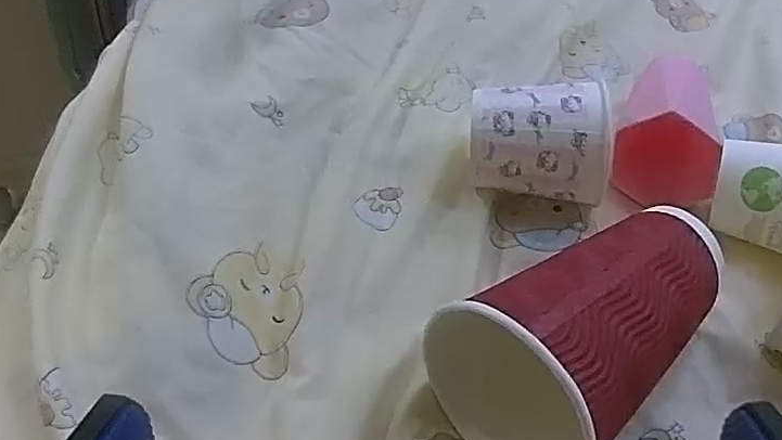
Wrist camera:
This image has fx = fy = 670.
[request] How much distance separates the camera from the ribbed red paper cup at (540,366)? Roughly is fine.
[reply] I'd say 22 cm.
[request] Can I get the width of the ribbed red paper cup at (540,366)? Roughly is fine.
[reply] Around 7 cm across.
